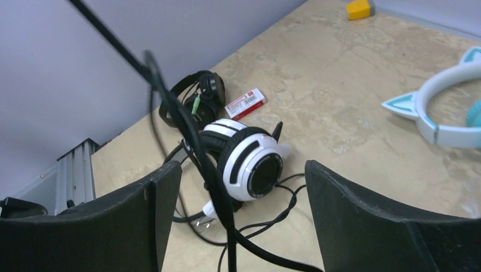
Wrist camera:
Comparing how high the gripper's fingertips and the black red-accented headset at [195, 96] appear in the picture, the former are lower.
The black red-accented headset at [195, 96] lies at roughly 45.5 centimetres from the camera.
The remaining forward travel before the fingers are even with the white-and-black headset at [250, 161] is 8.8 centimetres.
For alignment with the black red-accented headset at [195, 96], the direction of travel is left.
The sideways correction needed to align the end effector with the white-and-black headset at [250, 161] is 0.8 centimetres to the right.
